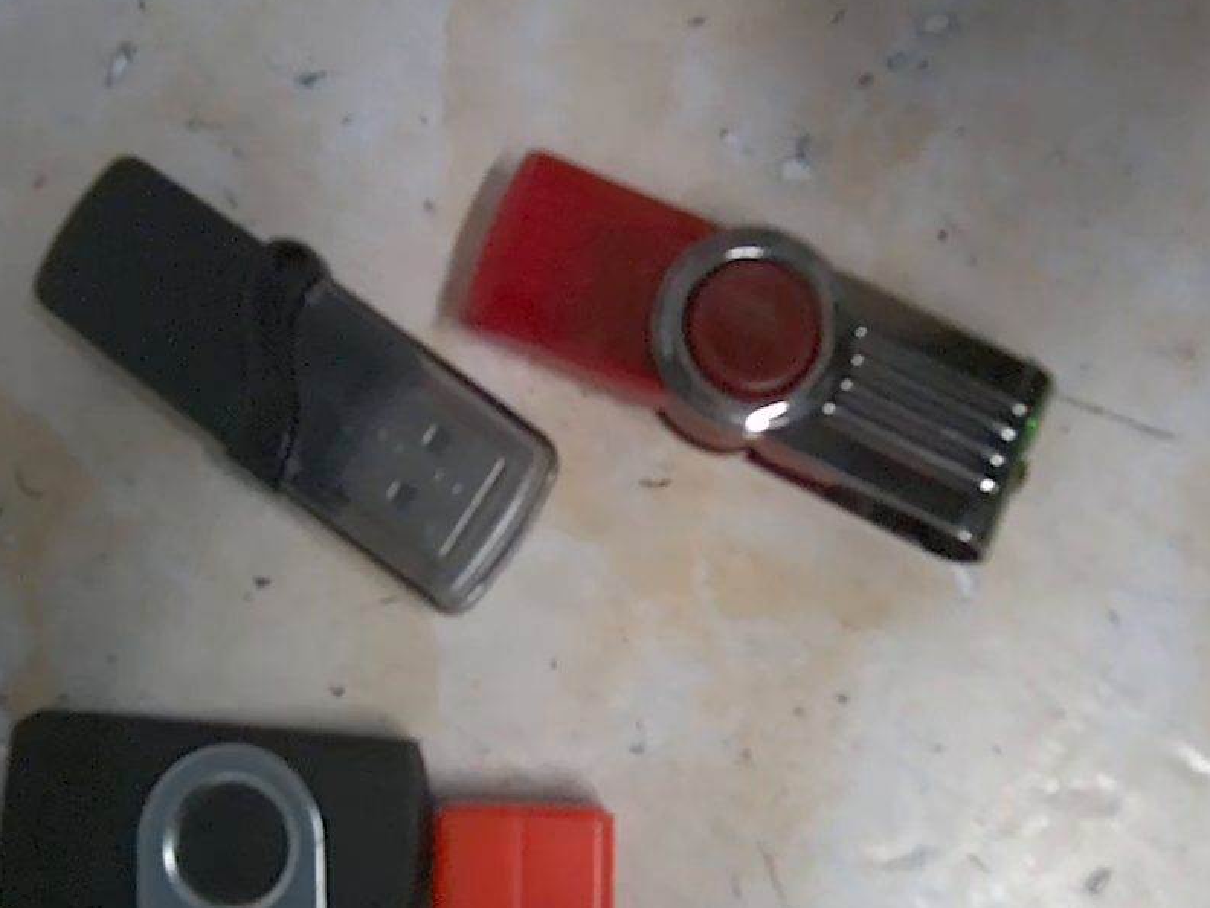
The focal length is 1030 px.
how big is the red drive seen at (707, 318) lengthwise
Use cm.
5.4 cm or so.
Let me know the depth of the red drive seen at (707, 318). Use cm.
Roughly 9.0 cm from the viewpoint.
